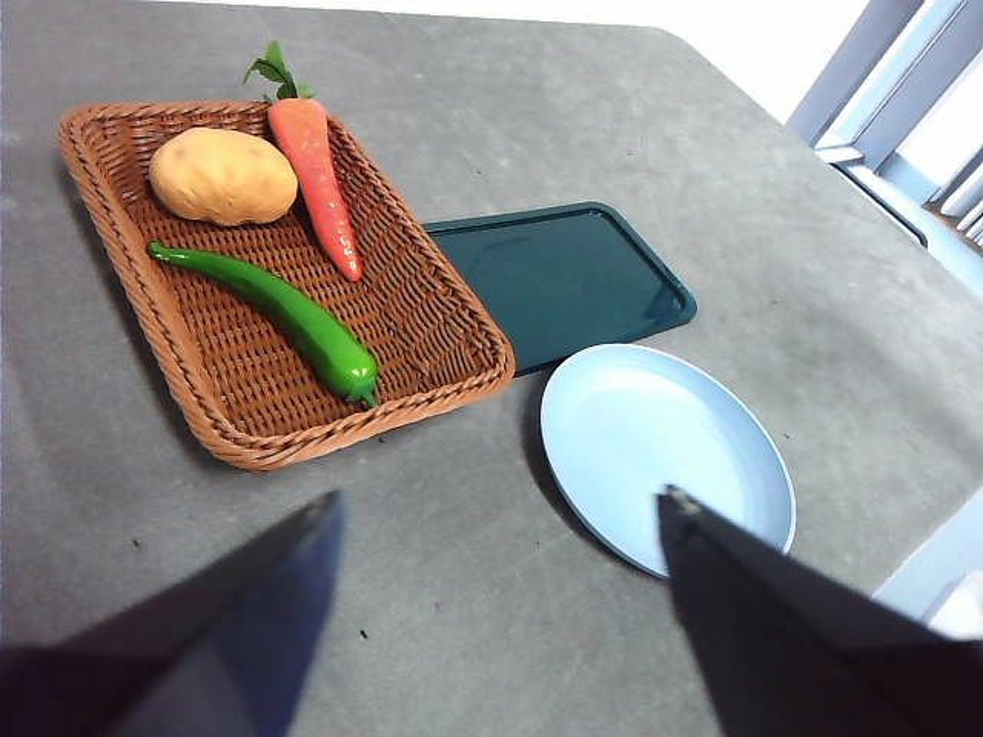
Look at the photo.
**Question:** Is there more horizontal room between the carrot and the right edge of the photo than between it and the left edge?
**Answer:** Yes

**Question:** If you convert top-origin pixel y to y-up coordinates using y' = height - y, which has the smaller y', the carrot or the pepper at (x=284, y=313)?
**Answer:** The pepper

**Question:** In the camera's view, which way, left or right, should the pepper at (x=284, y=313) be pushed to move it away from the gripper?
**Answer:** Left

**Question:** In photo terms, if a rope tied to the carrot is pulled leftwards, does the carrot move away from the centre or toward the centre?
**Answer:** Away from the centre

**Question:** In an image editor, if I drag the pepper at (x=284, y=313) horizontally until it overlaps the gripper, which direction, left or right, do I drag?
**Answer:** Right

